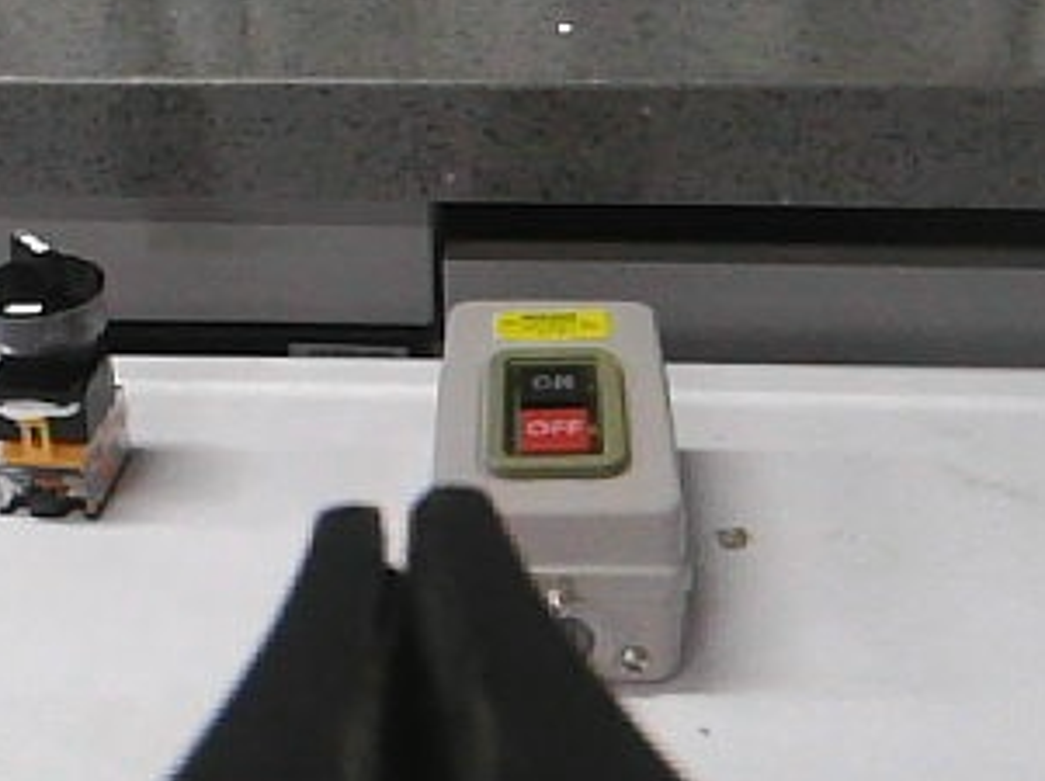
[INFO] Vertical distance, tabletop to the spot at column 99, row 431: 2 centimeters.
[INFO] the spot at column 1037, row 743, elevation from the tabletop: 0 centimeters.
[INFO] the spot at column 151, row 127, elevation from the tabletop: 8 centimeters.
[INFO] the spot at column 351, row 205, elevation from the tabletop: 5 centimeters.
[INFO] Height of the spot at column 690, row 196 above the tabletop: 6 centimeters.
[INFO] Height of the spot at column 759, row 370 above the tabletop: 0 centimeters.
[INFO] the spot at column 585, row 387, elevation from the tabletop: 5 centimeters.
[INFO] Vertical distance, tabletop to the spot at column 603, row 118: 8 centimeters.
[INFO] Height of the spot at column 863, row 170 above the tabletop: 7 centimeters.
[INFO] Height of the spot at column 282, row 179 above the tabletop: 6 centimeters.
